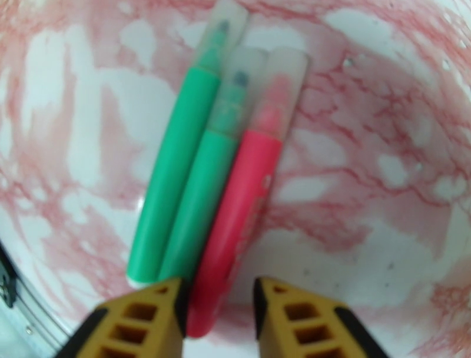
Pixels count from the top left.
Query: If a cursor that belongs on the green pen near 192,108 sat on the translucent cap near 287,65 instead, which way would it be off, right or left?
Result: Right.
Query: If a gradient fades the image to black at its bottom edge, which of the red pen near 255,162 or the green pen near 192,108 would be dimmed more?
Result: The red pen.
Query: Which would be the incorrect pick if the instruction was 'take the one on the left in this view', the translucent cap near 287,65 or the green pen near 192,108?
Result: The translucent cap.
Query: If this image loads line by line from the top down, which of the red pen near 255,162 or the green pen near 192,108 appears on screen first?
Result: The green pen.
